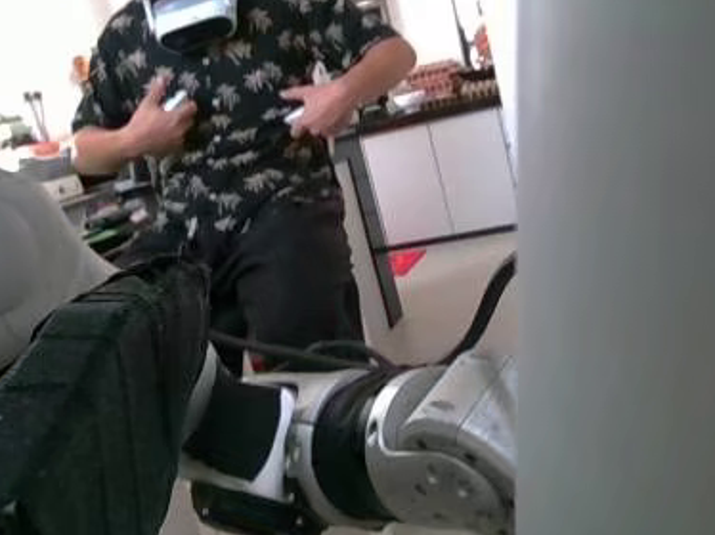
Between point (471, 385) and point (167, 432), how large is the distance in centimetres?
21.6

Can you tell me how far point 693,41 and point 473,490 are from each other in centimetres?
20.0

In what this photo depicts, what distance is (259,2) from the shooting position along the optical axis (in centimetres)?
140.9

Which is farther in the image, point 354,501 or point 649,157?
point 354,501

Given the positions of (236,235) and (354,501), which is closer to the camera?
(354,501)

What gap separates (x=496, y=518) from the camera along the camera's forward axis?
0.958 ft

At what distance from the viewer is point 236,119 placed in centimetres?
140.9

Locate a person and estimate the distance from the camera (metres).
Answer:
[236,107], 1.404 metres

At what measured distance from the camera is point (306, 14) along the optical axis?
141.1 cm

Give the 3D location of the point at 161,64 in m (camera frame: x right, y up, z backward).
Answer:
(-0.361, 0.377, -1.420)

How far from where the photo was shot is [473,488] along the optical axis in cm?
28.9

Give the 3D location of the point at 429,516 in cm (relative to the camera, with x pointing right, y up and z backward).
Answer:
(2.8, -9.6, -30.8)

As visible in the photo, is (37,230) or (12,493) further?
(37,230)

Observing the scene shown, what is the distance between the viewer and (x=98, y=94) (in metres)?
1.473

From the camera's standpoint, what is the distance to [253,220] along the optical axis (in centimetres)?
137.6

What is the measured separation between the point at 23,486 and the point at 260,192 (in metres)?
1.342

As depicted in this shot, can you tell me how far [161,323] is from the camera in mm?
89

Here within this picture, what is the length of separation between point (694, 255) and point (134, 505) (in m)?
0.102
